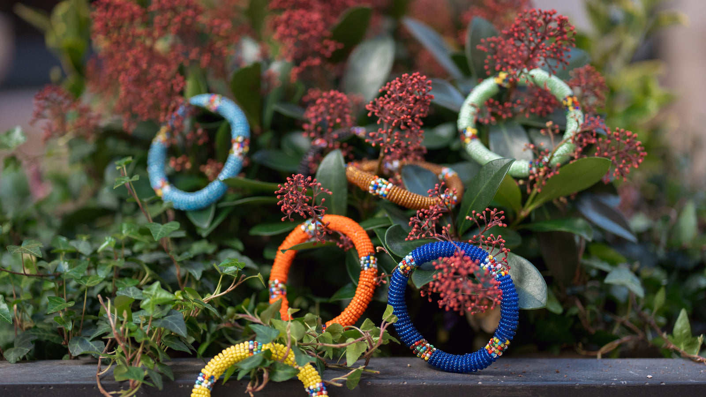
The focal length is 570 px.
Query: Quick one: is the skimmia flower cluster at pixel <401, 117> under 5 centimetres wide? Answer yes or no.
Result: yes
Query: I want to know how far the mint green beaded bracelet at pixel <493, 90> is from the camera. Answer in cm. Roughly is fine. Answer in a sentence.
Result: Looking through the camera, the mint green beaded bracelet at pixel <493, 90> is about 42 centimetres away.
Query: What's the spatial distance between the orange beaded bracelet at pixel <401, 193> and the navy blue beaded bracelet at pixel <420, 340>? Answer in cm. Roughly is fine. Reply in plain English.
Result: Straight-line distance, the orange beaded bracelet at pixel <401, 193> to the navy blue beaded bracelet at pixel <420, 340>: 10 centimetres.
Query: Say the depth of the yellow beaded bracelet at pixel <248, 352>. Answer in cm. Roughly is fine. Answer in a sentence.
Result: Along the camera's viewing axis, the yellow beaded bracelet at pixel <248, 352> is 33 centimetres out.
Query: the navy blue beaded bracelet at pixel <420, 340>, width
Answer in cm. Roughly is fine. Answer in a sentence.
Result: The physical width of the navy blue beaded bracelet at pixel <420, 340> comes out to 8 centimetres.
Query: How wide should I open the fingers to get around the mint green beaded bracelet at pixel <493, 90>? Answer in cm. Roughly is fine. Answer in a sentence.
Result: The breadth of the mint green beaded bracelet at pixel <493, 90> is about 8 centimetres.
